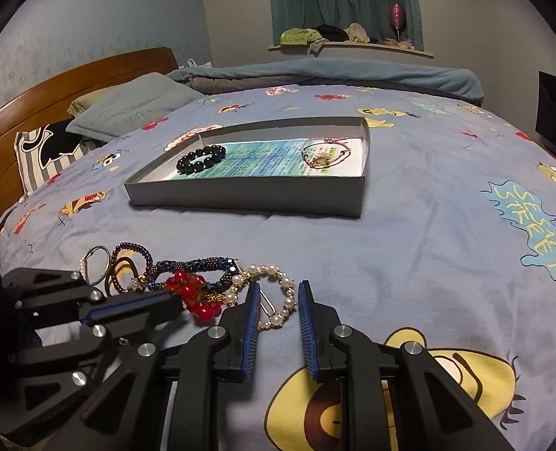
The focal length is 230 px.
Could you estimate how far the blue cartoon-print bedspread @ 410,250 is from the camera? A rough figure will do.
About 13 cm.

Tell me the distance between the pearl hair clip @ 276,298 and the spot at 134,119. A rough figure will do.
About 96 cm.

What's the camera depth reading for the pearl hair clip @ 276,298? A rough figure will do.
About 12 cm.

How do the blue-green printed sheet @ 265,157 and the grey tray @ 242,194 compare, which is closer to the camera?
The grey tray.

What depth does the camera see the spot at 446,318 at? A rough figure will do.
About 9 cm.

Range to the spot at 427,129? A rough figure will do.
About 35 cm.

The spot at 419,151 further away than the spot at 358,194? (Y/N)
Y.

